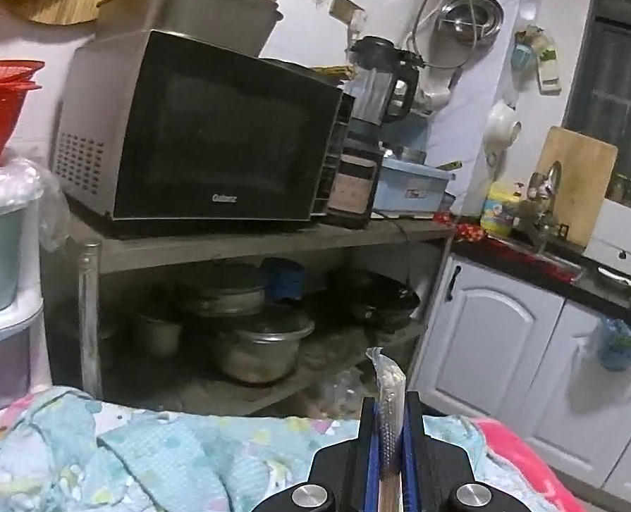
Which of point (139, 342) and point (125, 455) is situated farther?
point (139, 342)

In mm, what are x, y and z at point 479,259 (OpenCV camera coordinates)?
(534, 5, 1362)

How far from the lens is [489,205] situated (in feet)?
5.84

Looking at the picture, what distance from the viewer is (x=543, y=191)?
54.19 inches

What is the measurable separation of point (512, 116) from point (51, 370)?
1724 millimetres

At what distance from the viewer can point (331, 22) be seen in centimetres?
117.7

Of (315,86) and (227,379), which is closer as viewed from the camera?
(315,86)

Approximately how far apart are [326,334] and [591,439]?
0.95 meters

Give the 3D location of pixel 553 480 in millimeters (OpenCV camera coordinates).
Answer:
(359, 341, 527)

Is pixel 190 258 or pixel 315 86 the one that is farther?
pixel 315 86

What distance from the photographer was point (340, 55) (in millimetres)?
1254

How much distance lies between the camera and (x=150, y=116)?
0.53m

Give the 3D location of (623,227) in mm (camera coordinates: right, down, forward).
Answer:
(1265, -160, 1483)

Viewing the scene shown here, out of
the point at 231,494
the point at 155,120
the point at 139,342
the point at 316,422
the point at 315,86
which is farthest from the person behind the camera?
the point at 139,342

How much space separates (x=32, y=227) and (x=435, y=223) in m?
1.15

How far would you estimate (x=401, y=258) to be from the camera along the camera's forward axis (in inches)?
60.48

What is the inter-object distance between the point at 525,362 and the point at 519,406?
164 millimetres

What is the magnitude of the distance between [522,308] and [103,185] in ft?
4.02

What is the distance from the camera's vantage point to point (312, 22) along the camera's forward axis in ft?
3.71

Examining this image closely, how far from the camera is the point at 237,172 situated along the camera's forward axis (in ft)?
2.19

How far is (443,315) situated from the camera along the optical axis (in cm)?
145.8

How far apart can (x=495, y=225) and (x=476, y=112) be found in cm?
49.8

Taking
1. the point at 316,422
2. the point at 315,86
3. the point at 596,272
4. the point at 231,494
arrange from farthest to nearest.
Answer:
the point at 596,272
the point at 315,86
the point at 316,422
the point at 231,494
